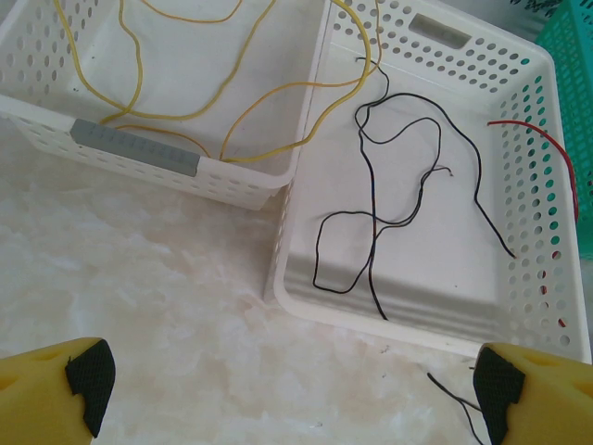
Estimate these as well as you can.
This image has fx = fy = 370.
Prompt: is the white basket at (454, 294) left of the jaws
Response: Nope.

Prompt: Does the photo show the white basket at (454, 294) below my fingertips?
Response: Nope.

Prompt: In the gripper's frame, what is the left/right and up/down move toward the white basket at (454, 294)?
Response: 6.2 inches to the right, 5.7 inches down.

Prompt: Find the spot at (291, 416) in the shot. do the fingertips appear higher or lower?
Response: Higher.

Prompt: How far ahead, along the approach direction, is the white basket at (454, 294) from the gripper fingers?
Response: 8.7 inches.

